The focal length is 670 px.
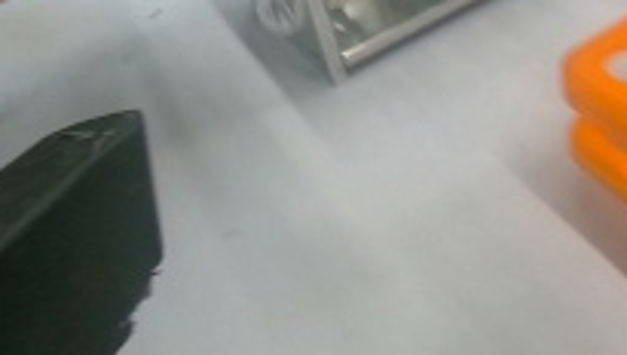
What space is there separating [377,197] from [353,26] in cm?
8.4

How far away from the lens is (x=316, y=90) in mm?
297

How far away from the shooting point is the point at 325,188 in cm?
25.5

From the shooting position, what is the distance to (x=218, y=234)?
25.4cm

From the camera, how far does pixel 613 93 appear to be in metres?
0.179

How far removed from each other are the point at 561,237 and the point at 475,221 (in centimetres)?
2.9

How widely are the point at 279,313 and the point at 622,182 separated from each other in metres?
0.116

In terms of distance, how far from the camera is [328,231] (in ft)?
0.788

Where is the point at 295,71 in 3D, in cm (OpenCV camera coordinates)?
(-0.7, -4.9, 31.1)

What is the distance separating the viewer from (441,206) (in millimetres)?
232

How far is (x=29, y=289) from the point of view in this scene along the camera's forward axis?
69 millimetres

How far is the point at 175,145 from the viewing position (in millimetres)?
298

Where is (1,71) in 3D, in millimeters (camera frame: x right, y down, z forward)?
(-165, -58, 381)

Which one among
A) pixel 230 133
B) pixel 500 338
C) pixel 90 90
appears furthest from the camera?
pixel 90 90

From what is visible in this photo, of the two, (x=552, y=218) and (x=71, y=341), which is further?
(x=552, y=218)

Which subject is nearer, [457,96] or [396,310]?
[396,310]

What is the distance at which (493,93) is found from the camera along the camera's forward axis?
26.5 cm

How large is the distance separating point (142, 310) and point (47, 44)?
0.695 feet

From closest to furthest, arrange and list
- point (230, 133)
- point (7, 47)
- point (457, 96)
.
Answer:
point (457, 96) → point (230, 133) → point (7, 47)

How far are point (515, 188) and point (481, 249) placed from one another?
0.093 feet

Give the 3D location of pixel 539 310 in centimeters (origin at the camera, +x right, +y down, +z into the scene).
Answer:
(6.8, 4.0, 19.5)

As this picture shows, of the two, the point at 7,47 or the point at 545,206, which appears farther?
the point at 7,47
